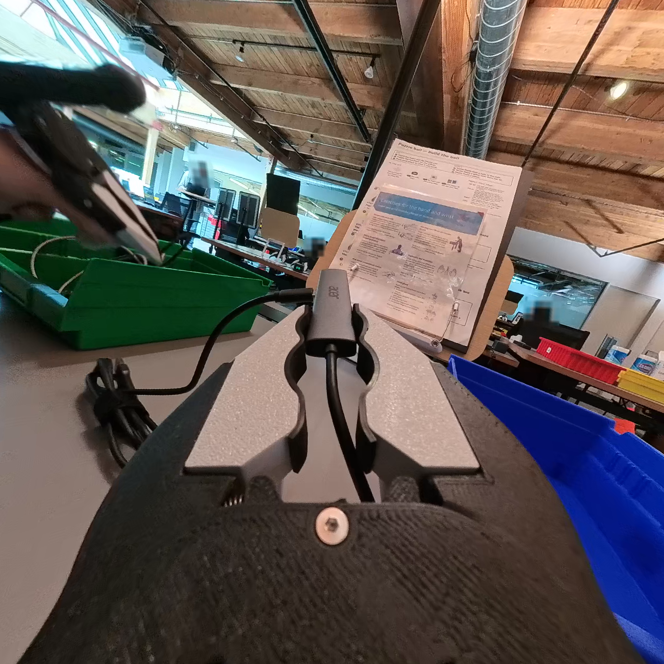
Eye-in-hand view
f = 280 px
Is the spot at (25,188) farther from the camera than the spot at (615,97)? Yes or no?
No.
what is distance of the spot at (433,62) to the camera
2.56 metres.
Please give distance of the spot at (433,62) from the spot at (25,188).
3.51 metres.
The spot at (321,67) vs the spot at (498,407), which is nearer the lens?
The spot at (498,407).
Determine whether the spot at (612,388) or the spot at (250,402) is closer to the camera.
The spot at (250,402).
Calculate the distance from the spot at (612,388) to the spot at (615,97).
3.23 metres.
